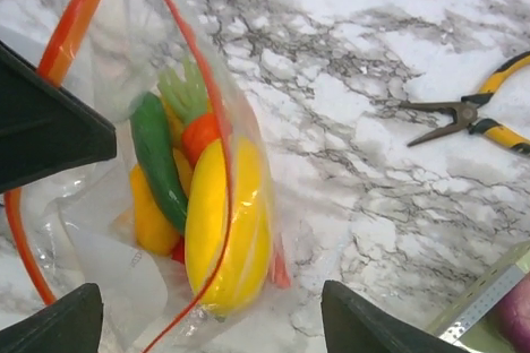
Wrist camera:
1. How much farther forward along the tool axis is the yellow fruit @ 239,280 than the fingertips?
Looks like 2.5 inches.
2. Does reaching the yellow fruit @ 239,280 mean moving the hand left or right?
The answer is right.
